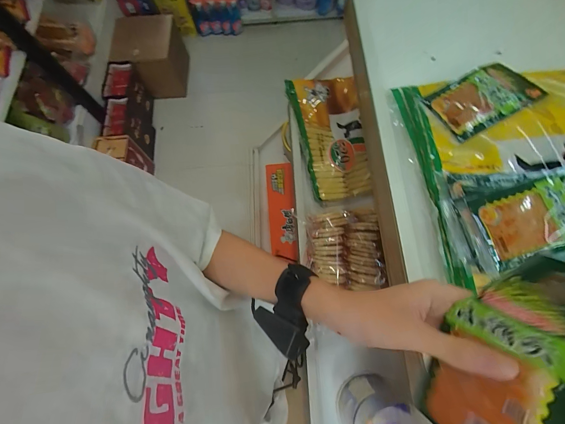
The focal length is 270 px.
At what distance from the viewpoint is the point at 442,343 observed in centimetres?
21.7

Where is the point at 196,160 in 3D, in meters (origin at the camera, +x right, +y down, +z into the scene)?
(-0.628, -0.381, 2.008)

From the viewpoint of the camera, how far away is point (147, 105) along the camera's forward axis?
1.825 metres

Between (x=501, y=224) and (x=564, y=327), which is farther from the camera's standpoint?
(x=501, y=224)

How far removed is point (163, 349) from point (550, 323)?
11.53 inches

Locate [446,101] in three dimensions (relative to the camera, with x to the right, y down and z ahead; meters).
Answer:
(0.252, -0.169, 0.420)

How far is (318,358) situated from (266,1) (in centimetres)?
239.1

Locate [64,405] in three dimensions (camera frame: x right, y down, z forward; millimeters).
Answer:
(-133, 118, 167)

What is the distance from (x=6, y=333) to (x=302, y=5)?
8.215 ft

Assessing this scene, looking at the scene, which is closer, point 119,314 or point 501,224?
point 119,314

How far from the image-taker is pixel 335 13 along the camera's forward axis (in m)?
2.012

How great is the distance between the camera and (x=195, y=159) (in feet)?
6.557

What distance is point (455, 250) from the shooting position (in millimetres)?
357

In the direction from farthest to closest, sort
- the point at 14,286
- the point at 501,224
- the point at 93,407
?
the point at 501,224 → the point at 93,407 → the point at 14,286

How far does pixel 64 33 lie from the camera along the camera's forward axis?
1.609 m

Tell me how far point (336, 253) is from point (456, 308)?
388 millimetres

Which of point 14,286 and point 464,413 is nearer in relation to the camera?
point 14,286

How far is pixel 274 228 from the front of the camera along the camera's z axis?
94.7 cm

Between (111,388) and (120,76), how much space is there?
2133mm

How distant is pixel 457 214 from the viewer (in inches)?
14.04

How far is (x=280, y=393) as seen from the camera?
55.9 cm

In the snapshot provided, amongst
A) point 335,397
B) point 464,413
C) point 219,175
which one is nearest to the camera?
point 464,413

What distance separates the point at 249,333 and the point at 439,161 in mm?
384
